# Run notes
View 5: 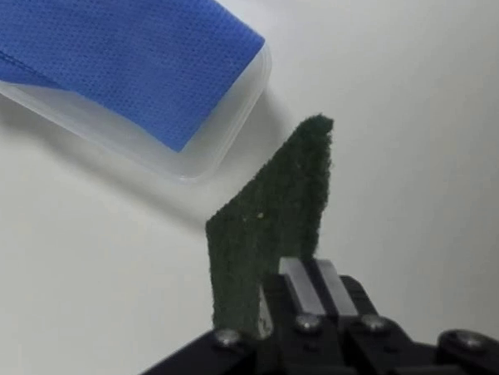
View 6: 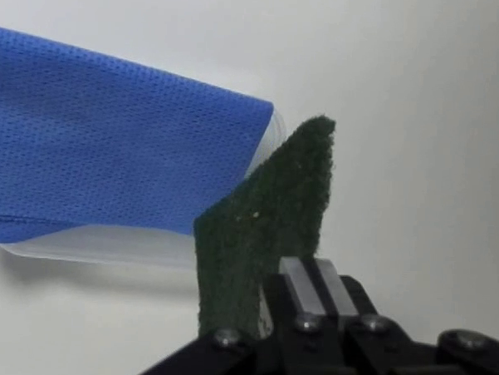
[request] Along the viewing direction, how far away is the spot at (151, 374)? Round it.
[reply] Somewhere near 0.11 m.
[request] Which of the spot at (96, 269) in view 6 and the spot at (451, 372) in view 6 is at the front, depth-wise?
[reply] The spot at (451, 372) in view 6 is nearer.
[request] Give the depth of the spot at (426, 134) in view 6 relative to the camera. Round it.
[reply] That's 0.43 m.
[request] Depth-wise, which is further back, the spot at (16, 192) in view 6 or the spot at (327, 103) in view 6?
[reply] The spot at (327, 103) in view 6 lies farther out.
